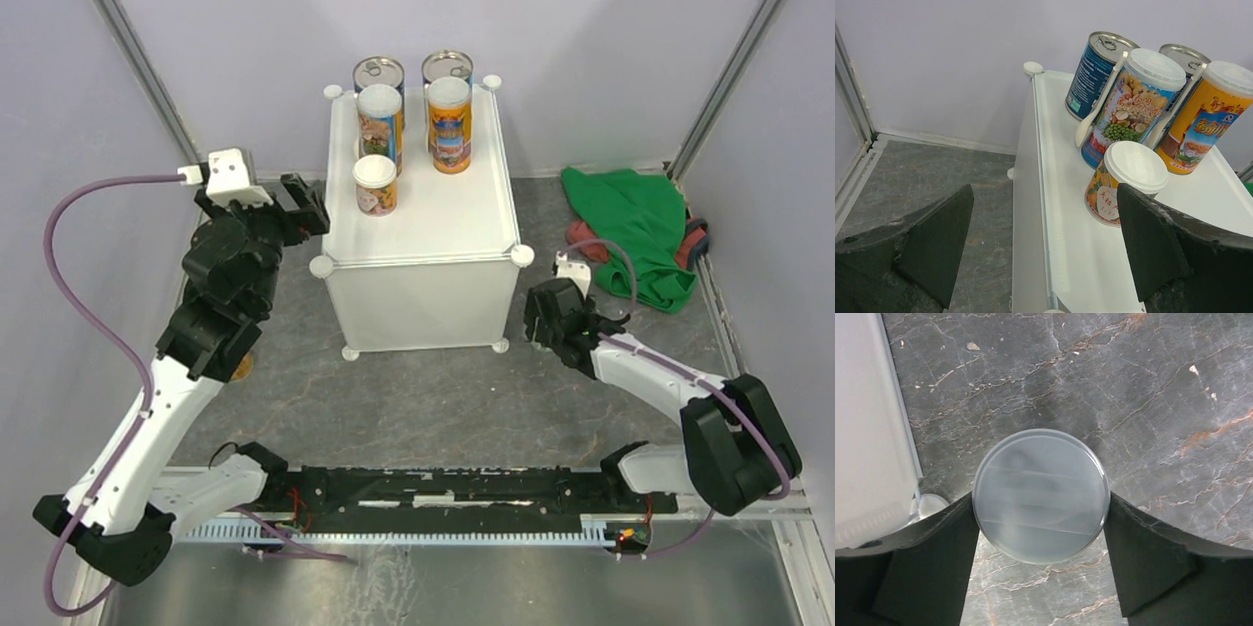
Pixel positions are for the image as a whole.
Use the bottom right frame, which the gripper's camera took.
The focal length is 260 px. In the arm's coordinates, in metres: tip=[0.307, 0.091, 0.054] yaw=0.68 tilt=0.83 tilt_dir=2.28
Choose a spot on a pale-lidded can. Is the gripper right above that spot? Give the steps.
Pale-lidded can: pixel (1041, 489)
Where the gripper would land: (1040, 499)
Offset right in the picture ≈ 0.001 m
Offset up in the picture ≈ 0.008 m
Picture right, in the arm's axes = (cos(yaw), sin(yaw)) = (cos(0.68), sin(0.68)) = (0.778, 0.629)
Picture up, in the arm's axes = (-sin(yaw), cos(yaw)) = (-0.629, 0.778)
Move = offset right · picture right + offset up · picture up = 0.001 · (0.778, 0.629) + 0.008 · (-0.629, 0.778) = (-0.004, 0.007) m
Target = tip + move = (0.307, 0.091) + (-0.004, 0.007) = (0.303, 0.098) m
Distance to move = √((-0.004)² + 0.007²) = 0.008 m
Lined up (within 0.02 m)? 0.008 < 0.02, so yes
